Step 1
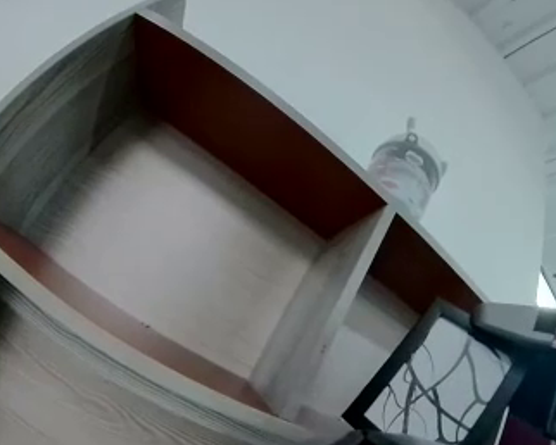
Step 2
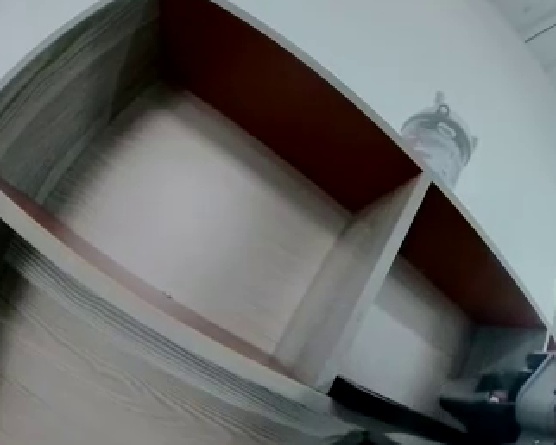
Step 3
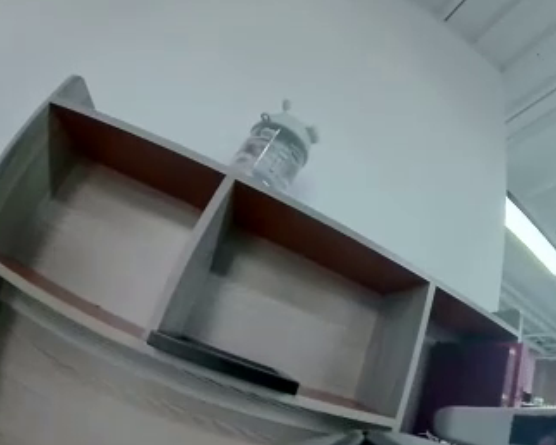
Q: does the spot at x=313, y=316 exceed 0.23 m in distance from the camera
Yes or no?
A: yes
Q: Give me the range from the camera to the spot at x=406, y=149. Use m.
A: 0.611 m
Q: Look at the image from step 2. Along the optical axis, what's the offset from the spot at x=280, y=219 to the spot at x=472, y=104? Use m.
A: 0.194 m
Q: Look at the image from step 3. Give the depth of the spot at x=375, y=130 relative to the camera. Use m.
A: 0.608 m
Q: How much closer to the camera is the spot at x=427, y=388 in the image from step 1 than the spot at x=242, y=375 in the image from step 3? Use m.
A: 0.083 m
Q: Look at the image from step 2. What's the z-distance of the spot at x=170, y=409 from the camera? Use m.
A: 0.219 m
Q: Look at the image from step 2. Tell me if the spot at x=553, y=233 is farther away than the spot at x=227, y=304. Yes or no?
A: yes
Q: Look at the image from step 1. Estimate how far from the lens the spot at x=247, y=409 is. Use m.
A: 0.139 m
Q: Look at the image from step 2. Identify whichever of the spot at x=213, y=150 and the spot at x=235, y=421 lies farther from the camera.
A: the spot at x=213, y=150
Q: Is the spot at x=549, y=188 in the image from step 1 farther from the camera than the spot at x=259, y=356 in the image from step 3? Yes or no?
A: yes
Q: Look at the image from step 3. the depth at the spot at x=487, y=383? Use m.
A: 0.267 m
